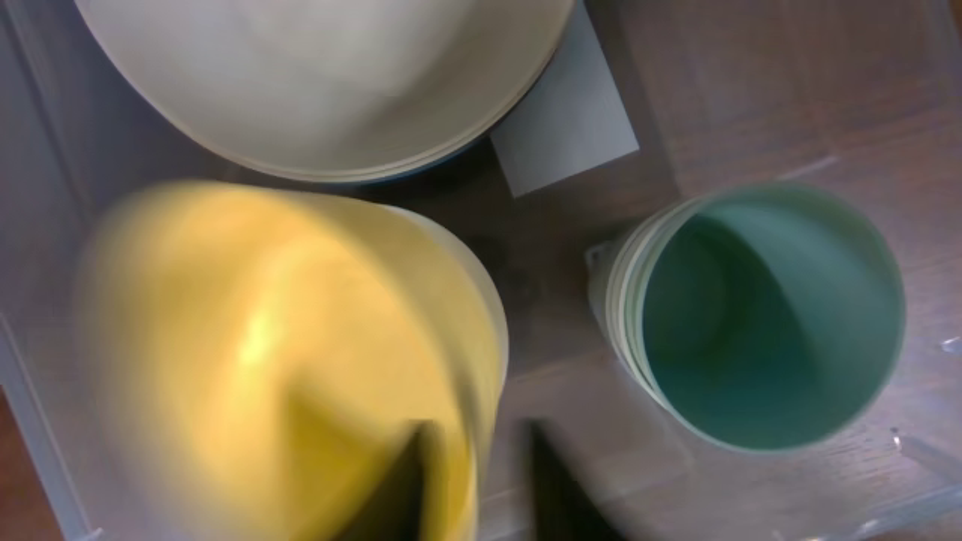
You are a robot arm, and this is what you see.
Distance from the claw tips to the mint cup is estimated at 14.6 cm.
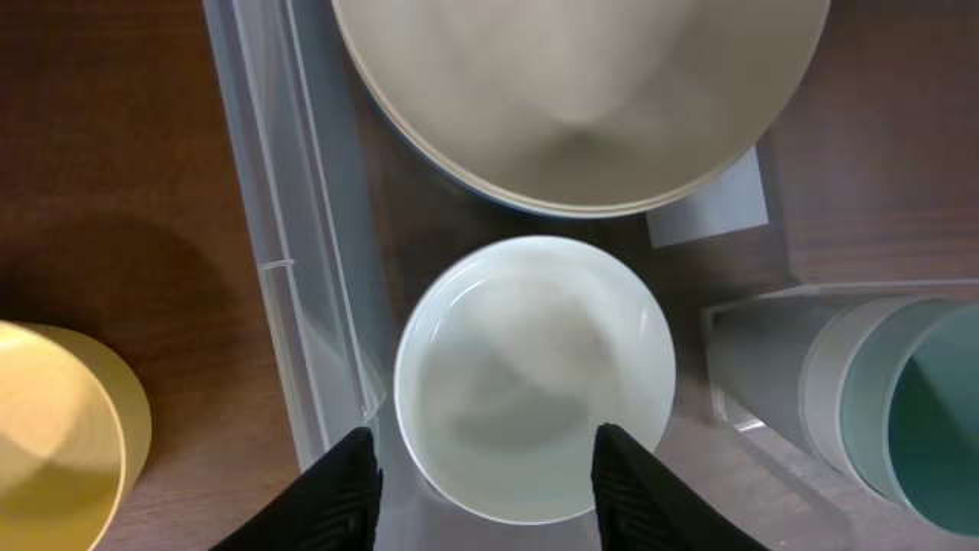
Distance from the claw tips to the mint cup is estimated at 21.9 cm.
